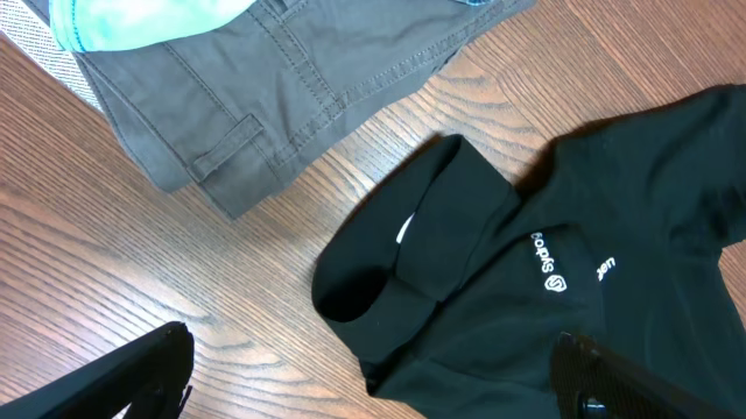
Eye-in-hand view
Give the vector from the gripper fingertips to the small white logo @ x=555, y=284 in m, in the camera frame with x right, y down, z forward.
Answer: (0.149, 0.027, 0.215)
